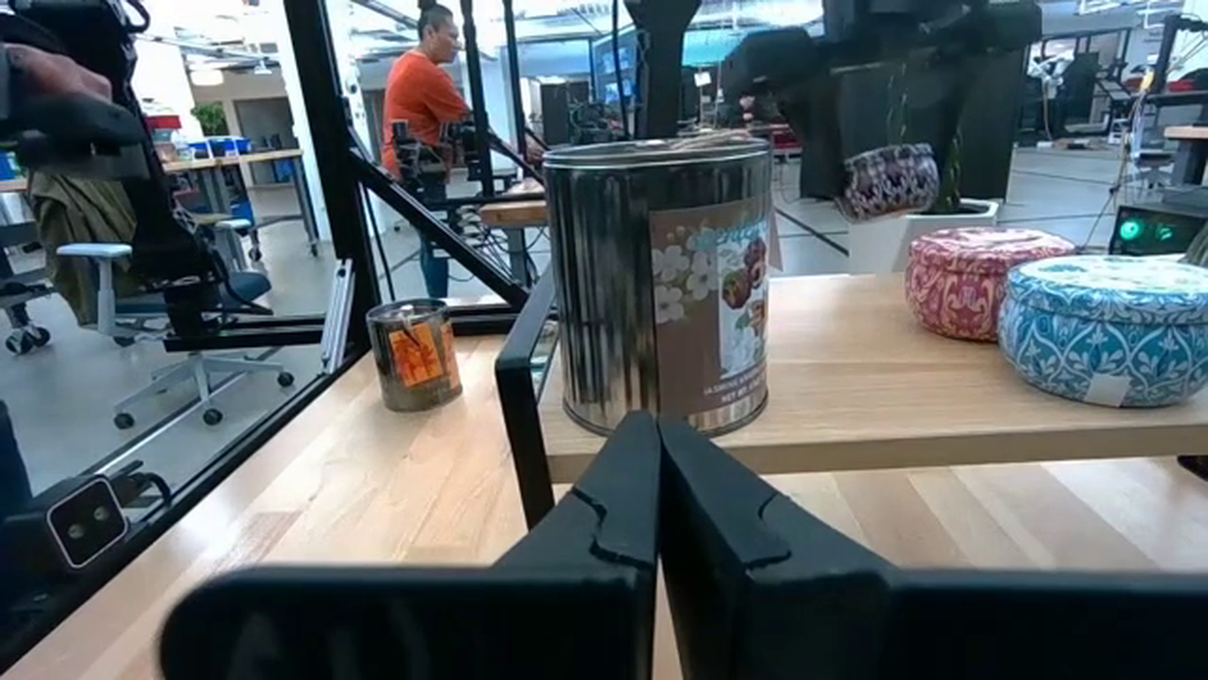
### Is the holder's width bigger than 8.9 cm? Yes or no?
No

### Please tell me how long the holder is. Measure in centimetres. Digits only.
5.9

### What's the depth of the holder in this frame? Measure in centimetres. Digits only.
38.0

